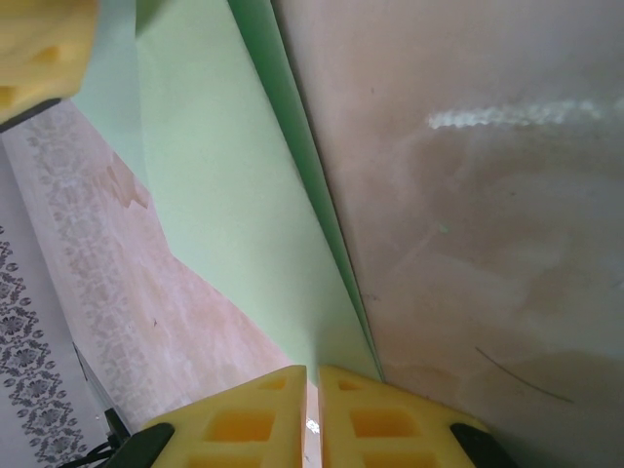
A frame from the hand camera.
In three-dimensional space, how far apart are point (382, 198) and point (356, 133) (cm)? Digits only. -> 1.2
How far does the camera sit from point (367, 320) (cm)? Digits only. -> 7.7
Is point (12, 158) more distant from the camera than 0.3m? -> Yes
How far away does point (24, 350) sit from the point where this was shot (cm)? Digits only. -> 59.5
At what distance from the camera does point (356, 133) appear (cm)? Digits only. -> 6.6
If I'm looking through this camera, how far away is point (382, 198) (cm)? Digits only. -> 6.6
